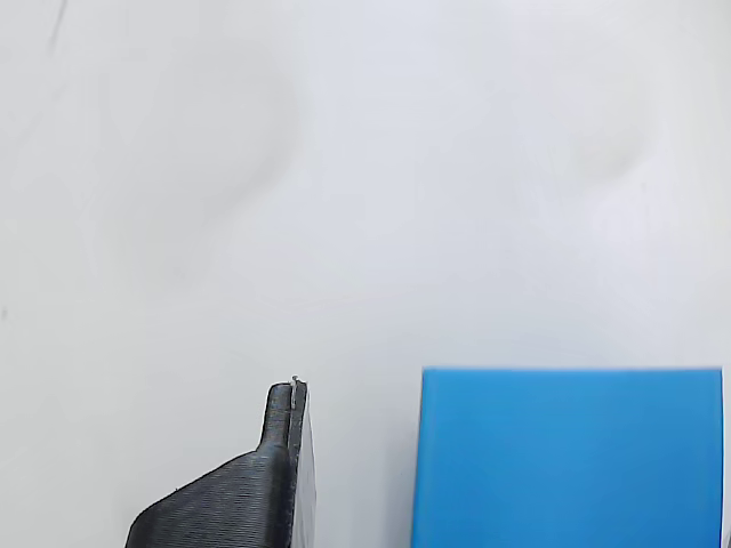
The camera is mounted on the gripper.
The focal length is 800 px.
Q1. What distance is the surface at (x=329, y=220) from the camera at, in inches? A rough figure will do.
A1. About 7 in

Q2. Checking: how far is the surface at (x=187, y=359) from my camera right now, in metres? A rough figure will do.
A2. About 0.16 m

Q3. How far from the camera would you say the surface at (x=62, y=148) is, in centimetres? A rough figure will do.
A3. About 19 cm

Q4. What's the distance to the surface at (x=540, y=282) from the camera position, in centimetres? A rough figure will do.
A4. About 16 cm

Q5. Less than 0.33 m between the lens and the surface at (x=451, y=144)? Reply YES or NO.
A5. YES

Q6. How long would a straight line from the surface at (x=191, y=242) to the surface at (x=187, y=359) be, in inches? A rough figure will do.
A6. About 1 in

